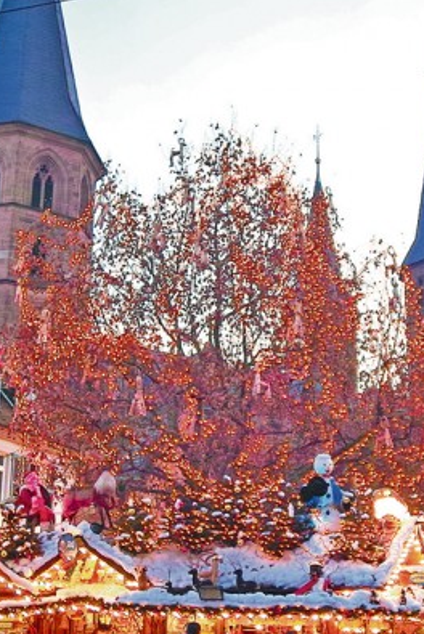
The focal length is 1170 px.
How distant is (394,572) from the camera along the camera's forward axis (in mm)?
15667

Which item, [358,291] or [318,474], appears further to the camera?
[358,291]

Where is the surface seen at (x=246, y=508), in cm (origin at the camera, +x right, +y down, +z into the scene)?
(47, 258, 1578)

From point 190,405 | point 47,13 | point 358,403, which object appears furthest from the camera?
point 47,13

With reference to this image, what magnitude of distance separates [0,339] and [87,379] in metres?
5.44

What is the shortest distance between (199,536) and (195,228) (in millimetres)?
10771

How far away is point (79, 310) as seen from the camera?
84.6 feet

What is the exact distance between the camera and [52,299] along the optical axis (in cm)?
2605

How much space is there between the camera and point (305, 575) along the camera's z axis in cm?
1503

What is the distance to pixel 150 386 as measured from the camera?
26010 mm

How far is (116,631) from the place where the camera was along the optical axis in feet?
51.7

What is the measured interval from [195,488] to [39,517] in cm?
345

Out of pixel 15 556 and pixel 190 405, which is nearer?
pixel 15 556

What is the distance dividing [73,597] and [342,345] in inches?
501

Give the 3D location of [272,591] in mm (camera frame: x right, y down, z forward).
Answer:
(775, 3532, 15024)

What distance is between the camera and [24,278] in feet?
92.0

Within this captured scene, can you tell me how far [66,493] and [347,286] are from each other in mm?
10570

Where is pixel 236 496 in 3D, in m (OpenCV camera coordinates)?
(0.34, 2.49, 16.16)

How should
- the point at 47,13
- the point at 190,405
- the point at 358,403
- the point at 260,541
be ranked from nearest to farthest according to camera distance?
the point at 260,541
the point at 190,405
the point at 358,403
the point at 47,13

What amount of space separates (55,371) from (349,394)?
7559mm

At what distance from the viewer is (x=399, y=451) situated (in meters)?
26.5

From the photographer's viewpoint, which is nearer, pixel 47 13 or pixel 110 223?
pixel 110 223

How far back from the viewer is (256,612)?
1463 centimetres
